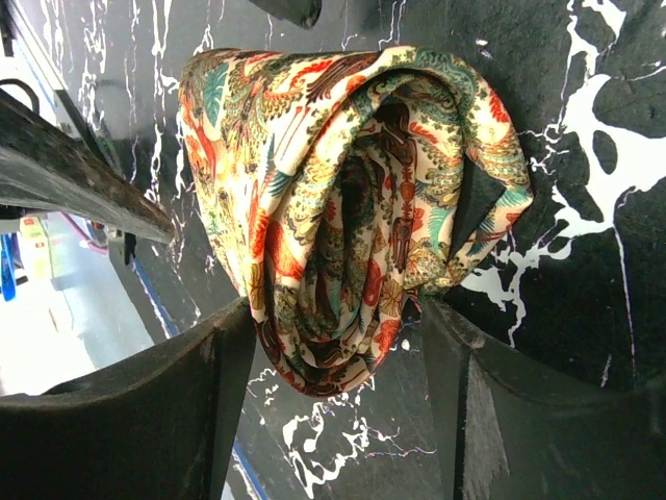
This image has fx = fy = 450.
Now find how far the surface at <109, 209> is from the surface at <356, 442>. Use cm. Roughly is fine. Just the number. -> 15
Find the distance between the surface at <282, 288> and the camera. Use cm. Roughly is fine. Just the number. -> 11
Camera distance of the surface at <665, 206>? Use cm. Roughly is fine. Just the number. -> 9
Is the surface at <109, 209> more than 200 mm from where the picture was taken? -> No.
